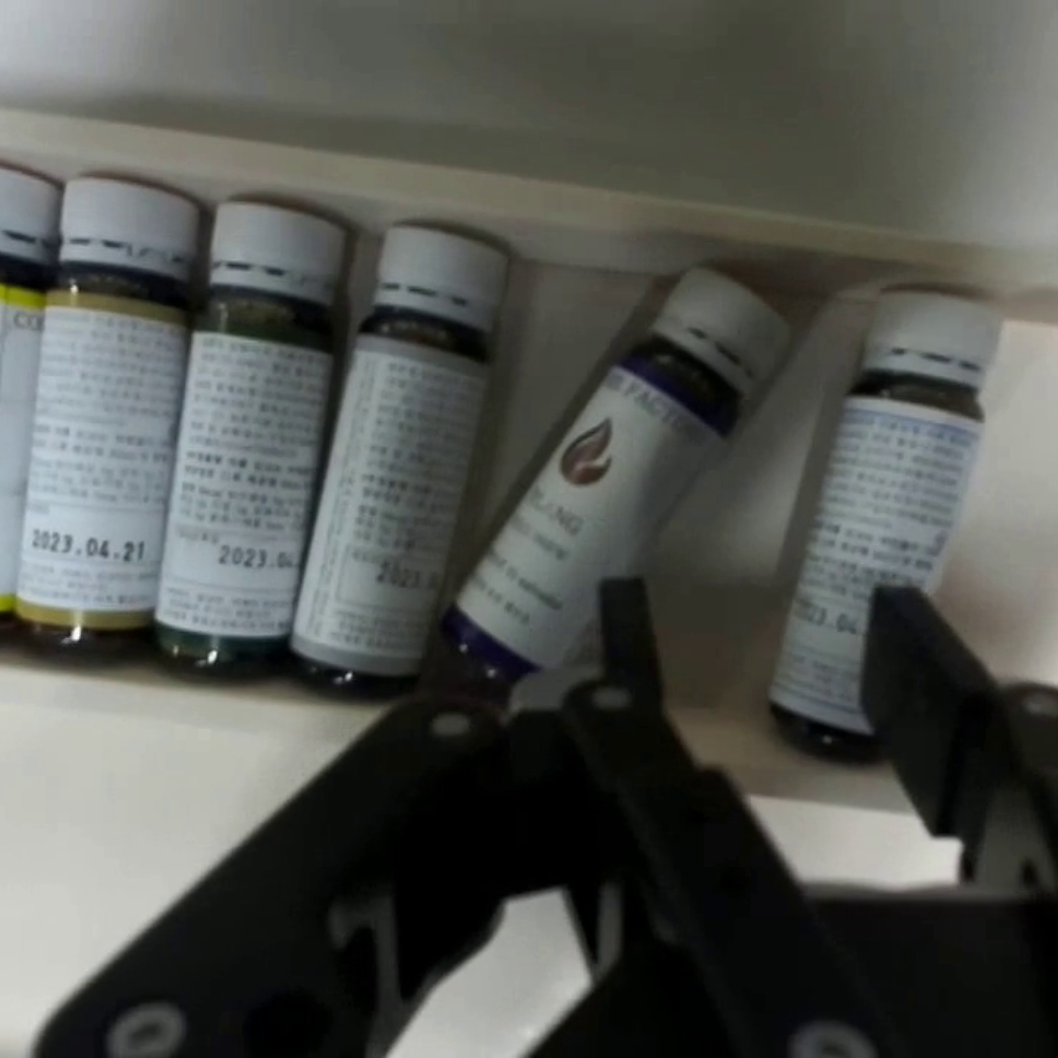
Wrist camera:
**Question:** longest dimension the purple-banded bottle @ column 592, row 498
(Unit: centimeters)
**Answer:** Looks like 7.8 cm.

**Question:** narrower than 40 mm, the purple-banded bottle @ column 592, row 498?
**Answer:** yes

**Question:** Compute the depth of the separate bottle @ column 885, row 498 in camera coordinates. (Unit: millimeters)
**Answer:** Depth: 177 mm.

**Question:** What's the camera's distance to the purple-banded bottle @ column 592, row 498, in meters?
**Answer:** Close to 0.178 m.

